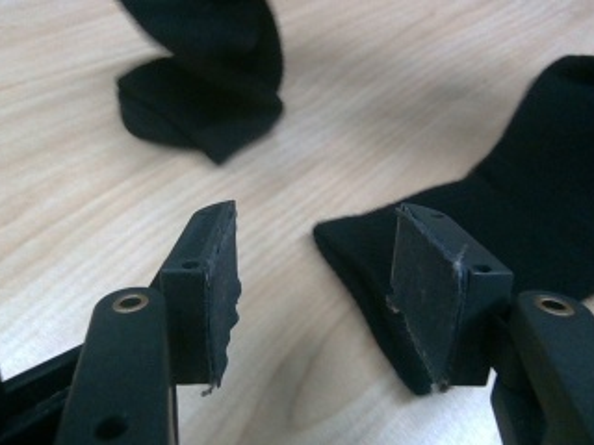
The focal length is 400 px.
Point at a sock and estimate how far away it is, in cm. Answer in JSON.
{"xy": [199, 101], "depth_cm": 20.6}
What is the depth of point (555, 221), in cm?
18.5
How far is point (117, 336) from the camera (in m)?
0.063
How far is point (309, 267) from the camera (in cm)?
16.0
